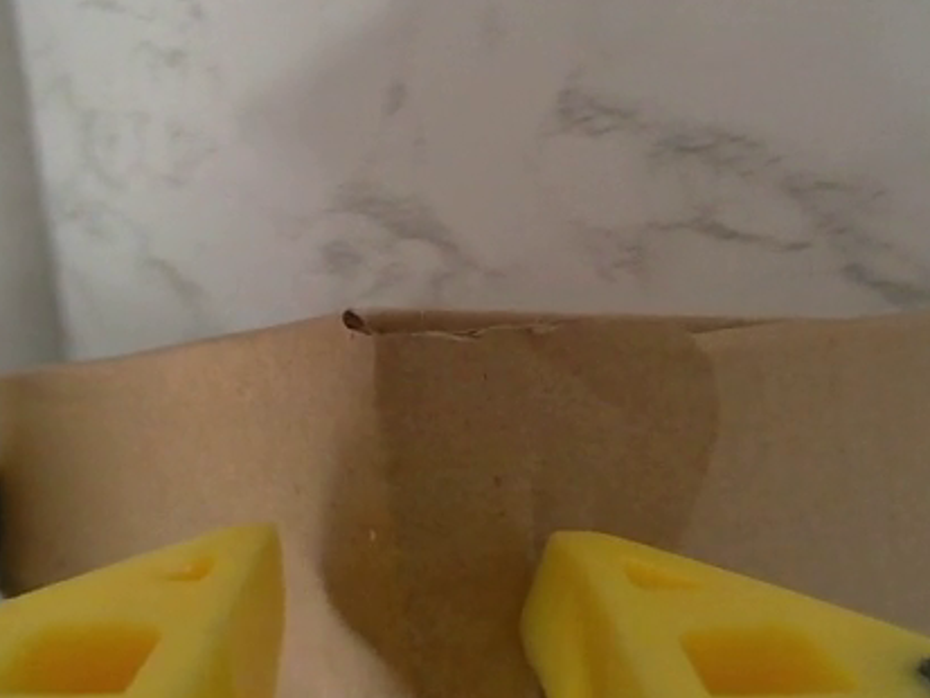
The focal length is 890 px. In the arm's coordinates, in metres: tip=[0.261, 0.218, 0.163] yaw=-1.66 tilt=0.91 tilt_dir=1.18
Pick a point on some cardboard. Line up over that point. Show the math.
Cardboard: at (874, 462)
Spot straight below the gripper: (421, 570)
Gap right in the picture: about 0.011 m
Gap up in the picture: about -0.008 m, after correcting for the viewing angle (in raw pixels, the point is above the landing spot)
Picture right, in the arm's axes = (cos(yaw), sin(yaw)) = (cos(-1.66), sin(-1.66)) = (-0.089, -0.996)
Picture up, in the arm's axes = (-sin(yaw), cos(yaw)) = (0.996, -0.089)
Move = gap right * picture right + gap up * picture up = 0.011 * (-0.089, -0.996) + (-0.008) * (0.996, -0.089) = (-0.009, -0.010) m
New position = tip + move = (0.261, 0.218) + (-0.009, -0.010) = (0.252, 0.208) m
Length of the move = sqrt((-0.009)^2 + (-0.010)^2) = 0.013 m
Lined up before moving (within 0.02 m)? 0.013 < 0.02, so yes
